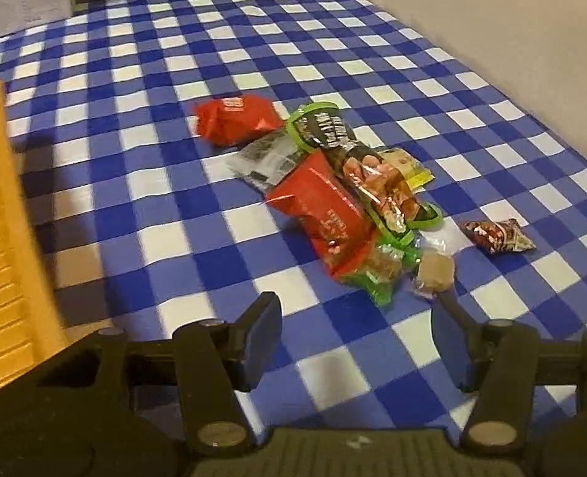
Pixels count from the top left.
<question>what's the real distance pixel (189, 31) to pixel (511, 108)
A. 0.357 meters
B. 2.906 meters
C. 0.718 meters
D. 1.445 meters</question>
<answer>A.</answer>
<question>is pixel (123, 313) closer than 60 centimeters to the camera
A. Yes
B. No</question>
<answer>A.</answer>
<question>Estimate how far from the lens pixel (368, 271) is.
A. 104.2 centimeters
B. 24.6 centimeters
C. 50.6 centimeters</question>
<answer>B.</answer>
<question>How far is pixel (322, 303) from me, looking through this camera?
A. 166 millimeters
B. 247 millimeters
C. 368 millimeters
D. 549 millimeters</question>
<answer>B.</answer>
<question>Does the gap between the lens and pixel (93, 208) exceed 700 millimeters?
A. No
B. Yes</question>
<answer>A.</answer>
